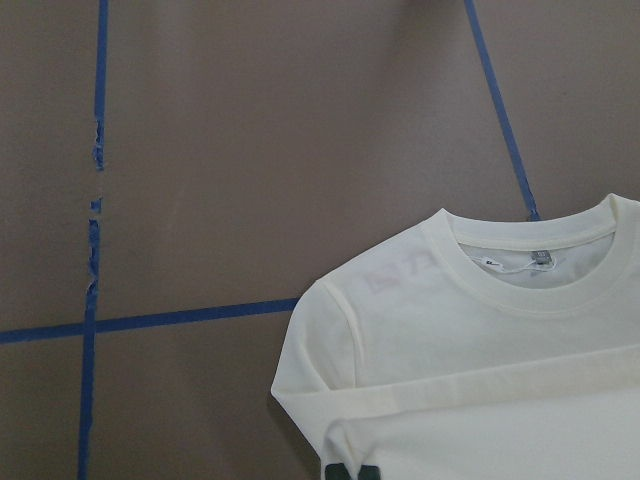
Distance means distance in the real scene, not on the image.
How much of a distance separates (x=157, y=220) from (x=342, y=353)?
0.202 metres

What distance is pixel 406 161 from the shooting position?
44.6 cm

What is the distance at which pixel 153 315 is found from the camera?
39.0 cm

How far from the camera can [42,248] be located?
0.405 m

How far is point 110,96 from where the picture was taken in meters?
0.459

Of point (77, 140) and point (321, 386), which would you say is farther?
point (77, 140)

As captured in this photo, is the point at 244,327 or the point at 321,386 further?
the point at 244,327

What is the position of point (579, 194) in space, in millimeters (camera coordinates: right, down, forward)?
(246, -46, 442)

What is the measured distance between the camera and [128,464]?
0.351m

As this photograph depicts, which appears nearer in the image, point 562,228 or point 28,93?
point 562,228

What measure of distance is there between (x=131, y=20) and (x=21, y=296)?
30.2cm

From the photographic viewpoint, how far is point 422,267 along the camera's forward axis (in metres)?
0.400

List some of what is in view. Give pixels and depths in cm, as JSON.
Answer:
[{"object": "collar", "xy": [530, 263], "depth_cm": 41.1}]

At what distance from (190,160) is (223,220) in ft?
0.229

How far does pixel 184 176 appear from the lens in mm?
433

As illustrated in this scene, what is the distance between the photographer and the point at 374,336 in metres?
0.381

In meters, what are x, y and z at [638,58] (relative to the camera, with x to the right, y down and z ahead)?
(0.344, -0.200, 0.500)

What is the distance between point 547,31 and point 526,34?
0.025 m
